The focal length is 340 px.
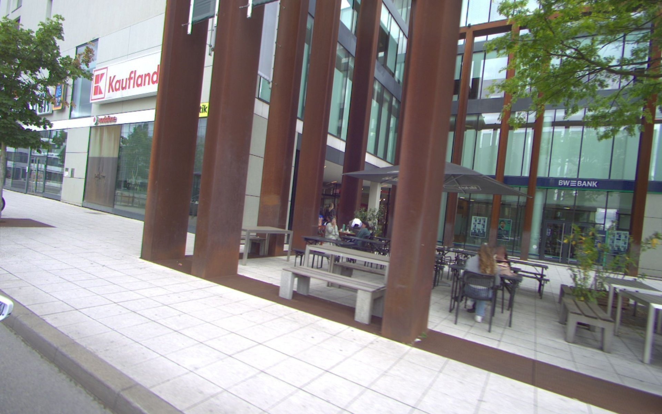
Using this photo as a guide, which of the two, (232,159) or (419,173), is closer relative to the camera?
(419,173)

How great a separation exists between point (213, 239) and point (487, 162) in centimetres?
2001

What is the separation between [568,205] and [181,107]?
2084cm

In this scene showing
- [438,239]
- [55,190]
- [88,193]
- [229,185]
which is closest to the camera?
[438,239]

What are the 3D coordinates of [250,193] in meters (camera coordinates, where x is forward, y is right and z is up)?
(10.80, -2.62, 0.70)

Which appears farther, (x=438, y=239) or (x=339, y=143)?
(x=339, y=143)

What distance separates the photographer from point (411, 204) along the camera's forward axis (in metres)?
3.94

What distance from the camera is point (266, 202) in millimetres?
9319

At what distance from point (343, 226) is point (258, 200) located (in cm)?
360

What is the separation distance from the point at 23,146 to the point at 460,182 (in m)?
11.9

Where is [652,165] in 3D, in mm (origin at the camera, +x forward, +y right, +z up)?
(17050, 16051, 2462)

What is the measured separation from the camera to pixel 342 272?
21.1 feet

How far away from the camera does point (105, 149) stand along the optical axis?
1570 centimetres

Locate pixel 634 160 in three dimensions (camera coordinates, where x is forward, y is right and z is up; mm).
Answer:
(17478, 15499, 2734)

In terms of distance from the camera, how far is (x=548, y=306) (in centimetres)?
749

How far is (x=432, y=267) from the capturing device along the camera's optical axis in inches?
171

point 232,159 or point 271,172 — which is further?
point 271,172

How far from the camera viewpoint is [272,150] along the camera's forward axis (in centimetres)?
928

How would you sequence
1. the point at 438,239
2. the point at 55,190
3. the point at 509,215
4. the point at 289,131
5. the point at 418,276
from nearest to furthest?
the point at 418,276 → the point at 438,239 → the point at 289,131 → the point at 55,190 → the point at 509,215

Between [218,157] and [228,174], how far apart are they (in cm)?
34

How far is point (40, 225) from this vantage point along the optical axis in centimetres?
974

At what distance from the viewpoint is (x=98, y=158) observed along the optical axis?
1605cm

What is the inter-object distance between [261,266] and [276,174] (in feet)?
8.88
